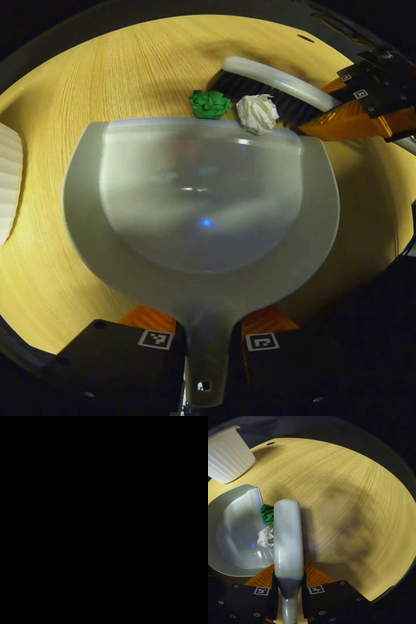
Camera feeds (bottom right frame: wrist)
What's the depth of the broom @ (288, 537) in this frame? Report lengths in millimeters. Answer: 106 millimeters
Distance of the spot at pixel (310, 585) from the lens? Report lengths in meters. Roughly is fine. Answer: 0.08 meters
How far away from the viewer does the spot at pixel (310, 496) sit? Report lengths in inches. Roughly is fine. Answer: 7 inches
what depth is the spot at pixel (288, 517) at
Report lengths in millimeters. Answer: 112 millimeters
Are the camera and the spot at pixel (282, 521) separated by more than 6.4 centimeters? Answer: Yes
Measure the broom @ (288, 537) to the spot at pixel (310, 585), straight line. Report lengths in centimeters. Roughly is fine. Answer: 7 centimeters
